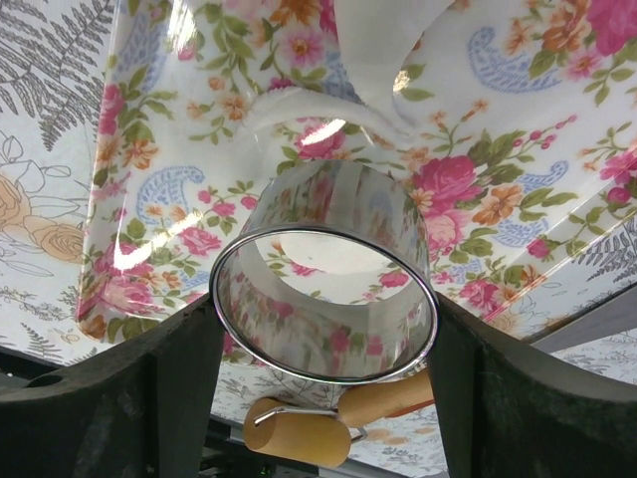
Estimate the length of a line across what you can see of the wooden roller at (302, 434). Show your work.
Physical size ≈ 9.7 cm
Edge pixels: (244, 420), (350, 447)
Size in pixels = sqrt((350 - 244)^2 + (447 - 420)^2) = 109 px
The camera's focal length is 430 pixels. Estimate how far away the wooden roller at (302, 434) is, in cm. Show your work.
Distance = focal length * physical size / size in pixels = 430 * 9.7 / 109 = 38.3 cm
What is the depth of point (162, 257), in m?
0.20
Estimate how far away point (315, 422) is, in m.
0.35
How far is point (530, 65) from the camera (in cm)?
14.6
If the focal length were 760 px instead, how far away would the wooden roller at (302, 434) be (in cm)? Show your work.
Distance = focal length * physical size / size in pixels = 760 * 9.7 / 109 = 67.6 cm
